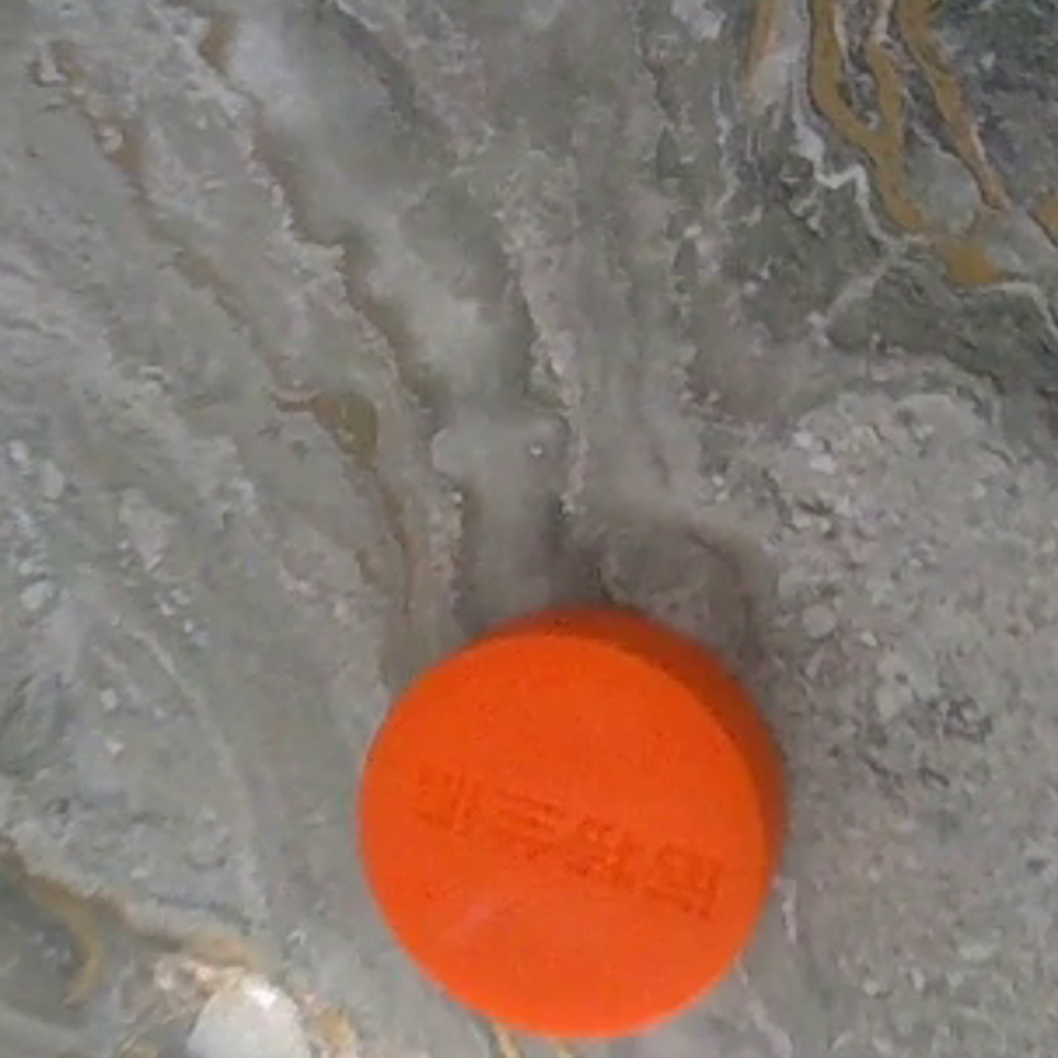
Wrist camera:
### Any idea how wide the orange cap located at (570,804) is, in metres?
0.052 m

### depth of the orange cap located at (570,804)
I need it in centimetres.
16.1 cm

